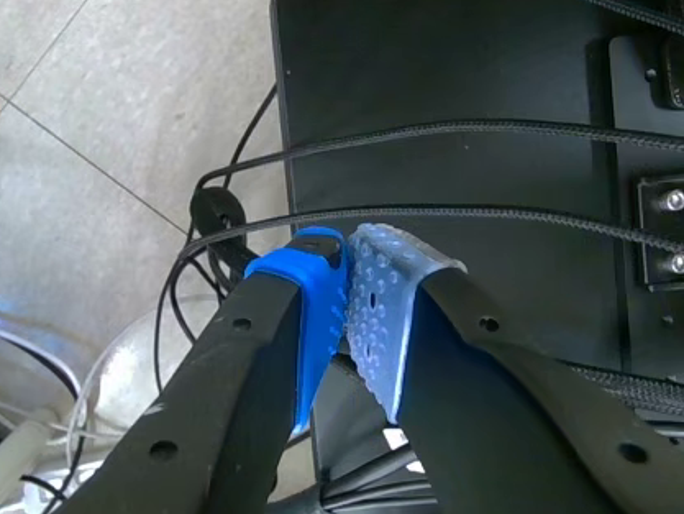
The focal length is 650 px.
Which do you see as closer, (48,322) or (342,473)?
(342,473)

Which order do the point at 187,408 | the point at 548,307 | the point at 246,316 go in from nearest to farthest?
the point at 187,408
the point at 246,316
the point at 548,307

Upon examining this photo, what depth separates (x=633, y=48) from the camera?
31.5cm

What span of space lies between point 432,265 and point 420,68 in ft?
0.73

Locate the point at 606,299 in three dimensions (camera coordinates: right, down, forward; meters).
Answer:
(0.131, 0.021, 0.332)

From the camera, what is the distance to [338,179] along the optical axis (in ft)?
1.00

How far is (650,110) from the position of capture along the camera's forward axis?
319 mm

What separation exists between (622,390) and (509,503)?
237 millimetres

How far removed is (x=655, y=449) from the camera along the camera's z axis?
67mm

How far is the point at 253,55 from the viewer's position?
78.0 centimetres

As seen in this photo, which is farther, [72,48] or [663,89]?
[72,48]

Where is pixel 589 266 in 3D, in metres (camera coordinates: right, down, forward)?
(0.122, 0.005, 0.330)

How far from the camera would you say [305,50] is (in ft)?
0.97

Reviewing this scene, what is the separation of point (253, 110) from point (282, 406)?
725 mm

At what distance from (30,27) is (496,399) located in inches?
32.20

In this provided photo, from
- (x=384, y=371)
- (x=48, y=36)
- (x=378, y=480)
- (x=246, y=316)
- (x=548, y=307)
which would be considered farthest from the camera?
(x=48, y=36)

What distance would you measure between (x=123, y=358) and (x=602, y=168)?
637 mm

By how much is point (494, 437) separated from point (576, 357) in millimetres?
269

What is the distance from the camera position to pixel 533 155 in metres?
0.32

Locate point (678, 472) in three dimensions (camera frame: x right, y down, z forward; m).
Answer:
(0.032, 0.020, 0.064)

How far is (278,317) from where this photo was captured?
0.09m

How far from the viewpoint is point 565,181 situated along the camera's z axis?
0.32 metres

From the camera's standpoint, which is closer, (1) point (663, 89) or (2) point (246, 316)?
(2) point (246, 316)
